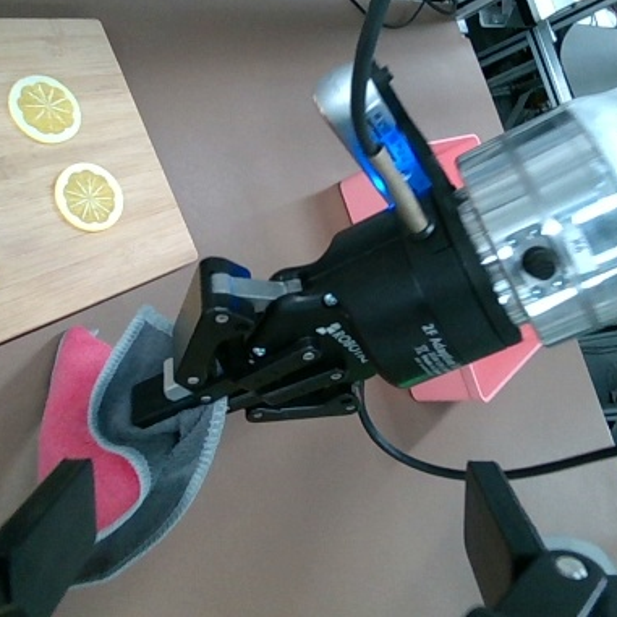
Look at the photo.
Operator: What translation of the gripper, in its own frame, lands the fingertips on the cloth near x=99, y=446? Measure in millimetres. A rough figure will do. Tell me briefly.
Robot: Move 113 mm left, 70 mm down and 175 mm forward.
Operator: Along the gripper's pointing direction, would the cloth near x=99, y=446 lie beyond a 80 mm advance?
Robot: yes
